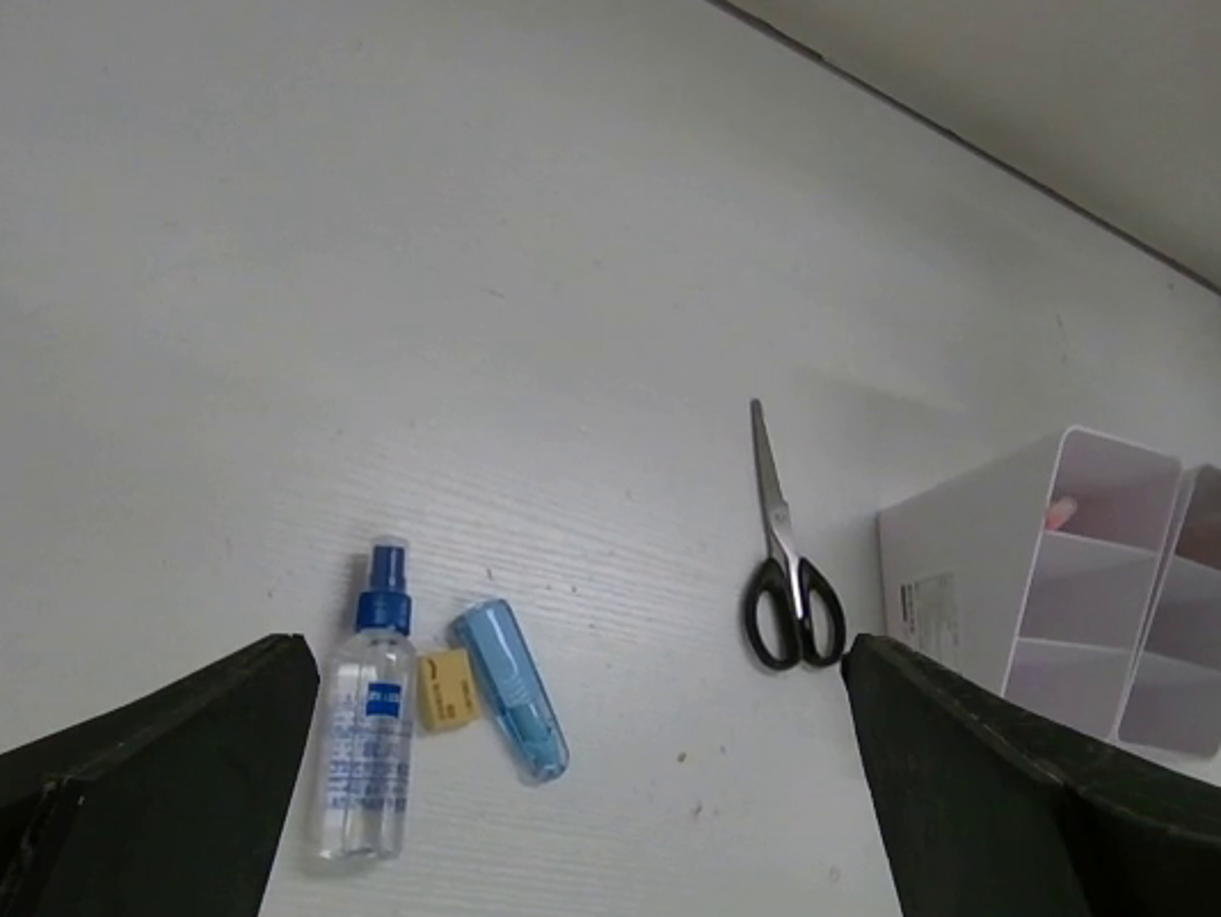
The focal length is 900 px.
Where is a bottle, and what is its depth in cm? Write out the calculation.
Position in the image: (366, 707)
Edge pixels: (359, 857), (371, 556)
Size in the image = √((371 - 359)² + (857 - 556)²) = 301 px
Real size ≈ 12.2 cm
Distance = focal length × real size / size in the image = 900 × 12.2 / 301 = 36.5 cm
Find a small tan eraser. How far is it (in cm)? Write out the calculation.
Position in the image: (449, 684)
Edge pixels: (442, 653), (451, 728)
Size in the image = √((451 - 442)² + (728 - 653)²) = 76 px
Real size ≈ 3.2 cm
Distance = focal length × real size / size in the image = 900 × 3.2 / 76 = 37.9 cm
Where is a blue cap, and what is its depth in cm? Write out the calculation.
Position in the image: (382, 609)
Edge pixels: (382, 538), (382, 627)
Size in the image = 627 - 538 = 89 px
Real size ≈ 3.9 cm
Distance = focal length × real size / size in the image = 900 × 3.9 / 89 = 39.4 cm
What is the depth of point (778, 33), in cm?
61.6
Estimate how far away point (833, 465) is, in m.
0.535
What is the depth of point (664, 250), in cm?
51.4
